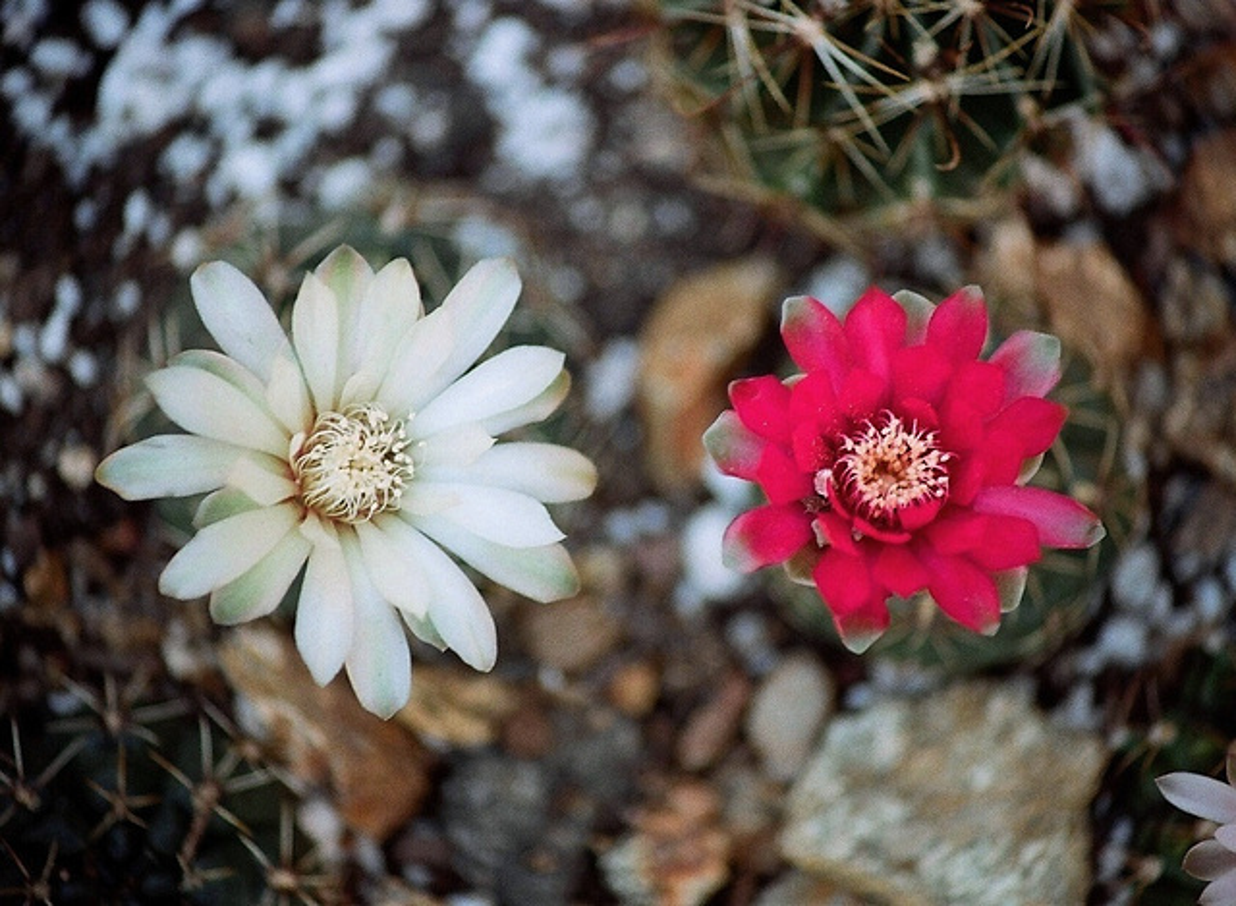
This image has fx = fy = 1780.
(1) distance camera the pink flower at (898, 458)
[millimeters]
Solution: Roughly 180mm.
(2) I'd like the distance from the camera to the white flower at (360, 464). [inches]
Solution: 7.1in, roughly.
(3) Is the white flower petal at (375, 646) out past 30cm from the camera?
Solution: no
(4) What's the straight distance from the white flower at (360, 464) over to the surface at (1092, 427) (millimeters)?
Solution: I get 91mm.
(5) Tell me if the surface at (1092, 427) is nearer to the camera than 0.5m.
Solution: yes
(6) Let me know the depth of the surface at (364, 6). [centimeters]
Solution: 25.8cm or so.
